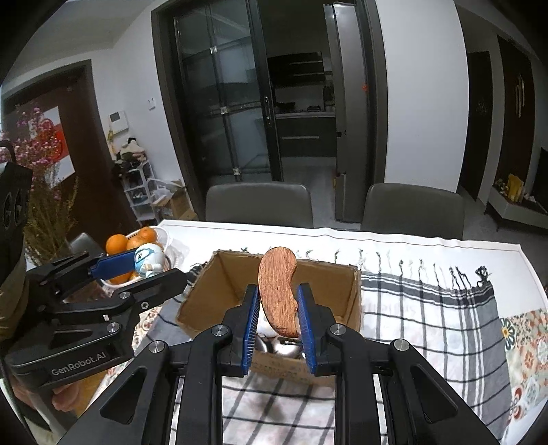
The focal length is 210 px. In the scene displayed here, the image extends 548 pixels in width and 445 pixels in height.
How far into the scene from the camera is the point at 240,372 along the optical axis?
6.1cm

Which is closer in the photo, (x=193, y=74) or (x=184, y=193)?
(x=193, y=74)

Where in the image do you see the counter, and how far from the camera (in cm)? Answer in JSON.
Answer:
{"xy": [428, 308], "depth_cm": 34.3}

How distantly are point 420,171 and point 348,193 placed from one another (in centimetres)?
63.2

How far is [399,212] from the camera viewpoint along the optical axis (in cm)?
55.5

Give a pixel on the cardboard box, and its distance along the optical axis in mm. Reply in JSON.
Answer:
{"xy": [284, 371], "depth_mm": 239}

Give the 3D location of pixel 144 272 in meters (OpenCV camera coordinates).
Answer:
(-0.098, 0.027, 0.132)

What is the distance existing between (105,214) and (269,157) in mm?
1458

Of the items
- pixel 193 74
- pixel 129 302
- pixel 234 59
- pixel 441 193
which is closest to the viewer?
pixel 129 302

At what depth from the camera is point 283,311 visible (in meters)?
0.105

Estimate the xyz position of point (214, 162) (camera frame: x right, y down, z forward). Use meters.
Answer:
(-0.514, -0.602, 1.598)

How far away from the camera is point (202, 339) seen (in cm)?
6.8

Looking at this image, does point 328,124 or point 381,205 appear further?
point 328,124

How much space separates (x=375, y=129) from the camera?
1.076 meters

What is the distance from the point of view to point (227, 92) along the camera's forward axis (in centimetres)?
120.0

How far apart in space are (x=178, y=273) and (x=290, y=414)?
29.0 cm

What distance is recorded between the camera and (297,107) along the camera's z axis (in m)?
2.946

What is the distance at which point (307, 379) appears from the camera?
0.248 meters

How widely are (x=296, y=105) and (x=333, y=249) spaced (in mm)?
3252
